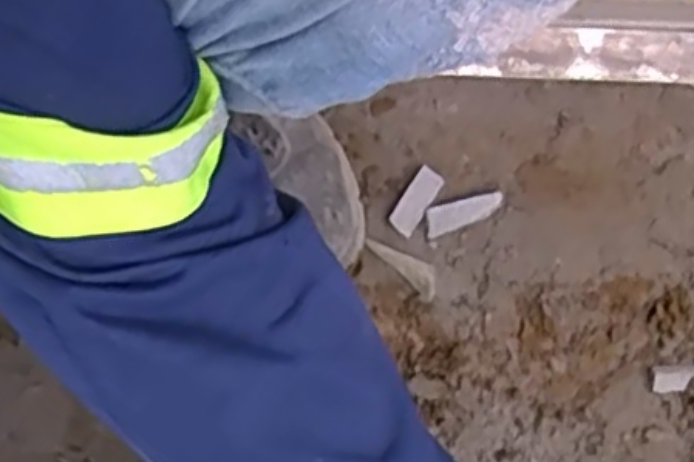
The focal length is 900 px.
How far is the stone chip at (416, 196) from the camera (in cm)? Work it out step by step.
Edge pixels: (434, 171), (395, 230)
Real size ≈ 5.2 cm
Apparent size = √((434 − 395)² + (230 − 171)²) = 71 px
Depth = focal length × real size ÷ apparent size = 900 × 5.2 ÷ 71 = 65.9 cm
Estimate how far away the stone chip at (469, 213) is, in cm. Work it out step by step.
Edge pixels: (427, 227), (503, 194)
Real size ≈ 6.1 cm
Apparent size = √((503 − 427)² + (227 − 194)²) = 83 px
Depth = focal length × real size ÷ apparent size = 900 × 6.1 ÷ 83 = 66.1 cm
